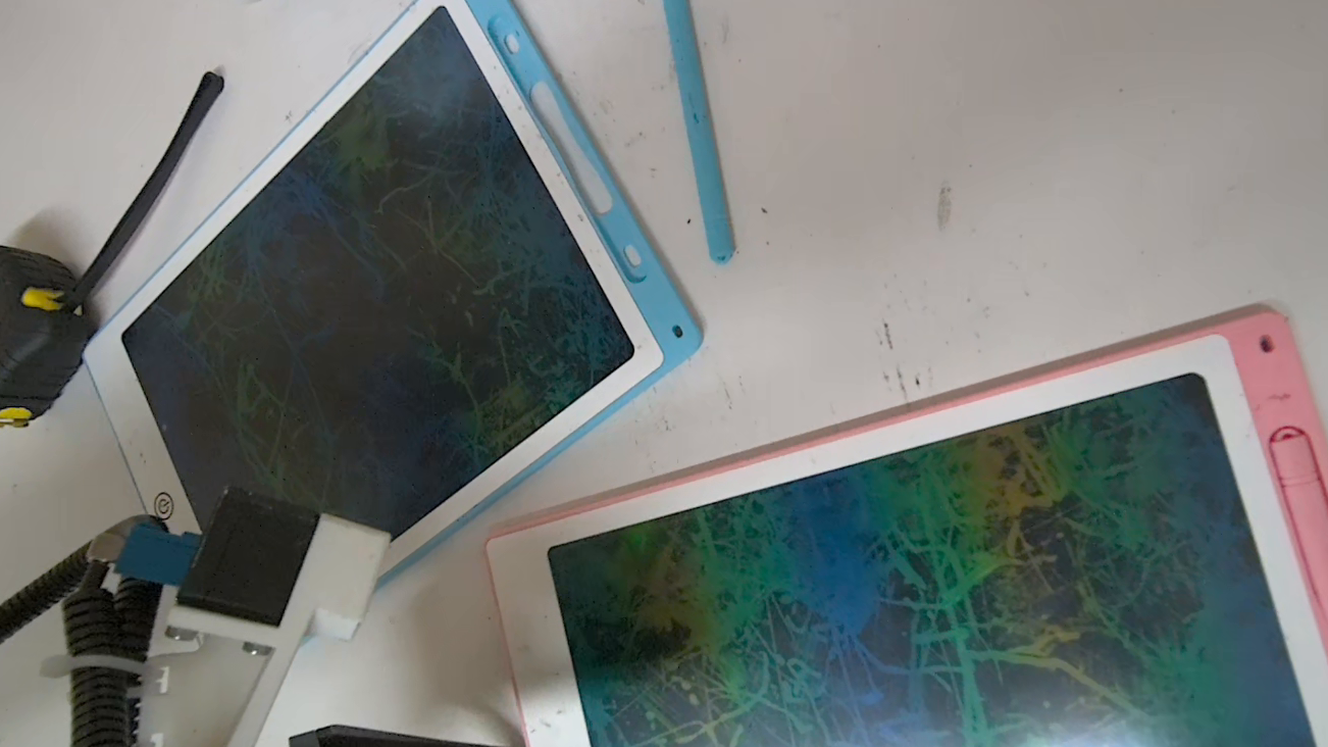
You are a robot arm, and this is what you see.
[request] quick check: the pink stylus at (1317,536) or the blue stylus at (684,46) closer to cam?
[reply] The pink stylus
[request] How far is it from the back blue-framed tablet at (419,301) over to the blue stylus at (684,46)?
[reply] 6 inches
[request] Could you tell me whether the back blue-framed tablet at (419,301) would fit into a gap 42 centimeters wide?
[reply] Yes
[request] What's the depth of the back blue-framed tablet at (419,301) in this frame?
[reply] 11 inches
